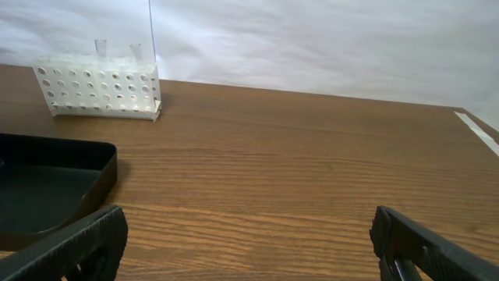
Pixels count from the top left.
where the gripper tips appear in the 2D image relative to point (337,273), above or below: above
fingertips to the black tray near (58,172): 13.4 inches
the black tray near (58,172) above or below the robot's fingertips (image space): above
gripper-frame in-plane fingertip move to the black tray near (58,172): left: 10.0 inches, down: 4.6 inches
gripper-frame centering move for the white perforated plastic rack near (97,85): left: 10.2 inches, down: 1.7 inches
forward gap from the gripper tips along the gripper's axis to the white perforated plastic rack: 13.5 inches
